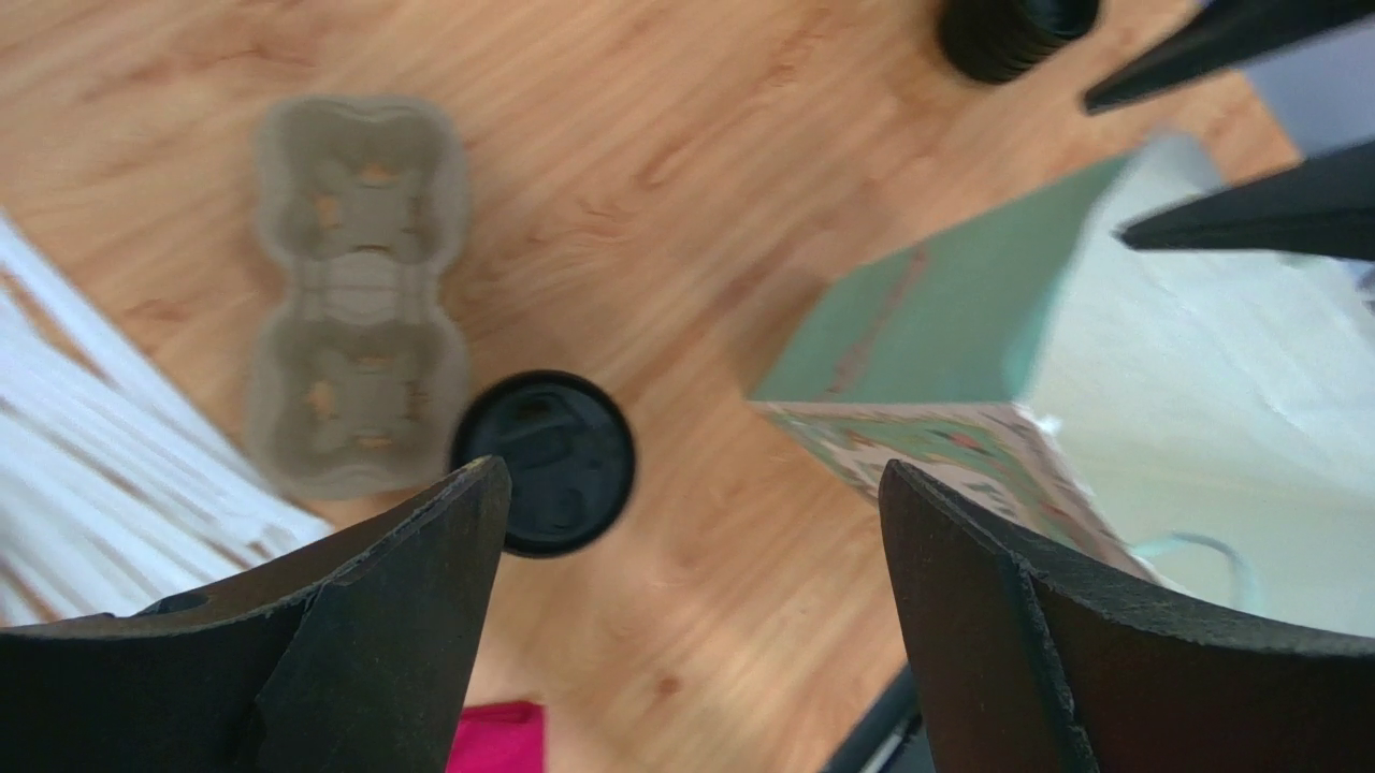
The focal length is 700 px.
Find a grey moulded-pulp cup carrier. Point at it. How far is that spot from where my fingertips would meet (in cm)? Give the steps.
Where the fingertips would meet: at (693, 482), depth ≈ 14.9 cm
Grey moulded-pulp cup carrier: at (360, 358), depth ≈ 39.0 cm
Forward = object depth − fingertip depth = 39.0 − 14.9 = 24.1 cm
Right of the fingertips ≈ -18.9 cm
Down from the fingertips ≈ -3.9 cm
Total distance = √(forward² + right² + down²) = √(24.1² + (-18.9)² + (-3.9)²) = 30.9 cm
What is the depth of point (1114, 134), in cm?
59.6
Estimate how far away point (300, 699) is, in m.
0.072
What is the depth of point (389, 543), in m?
0.095
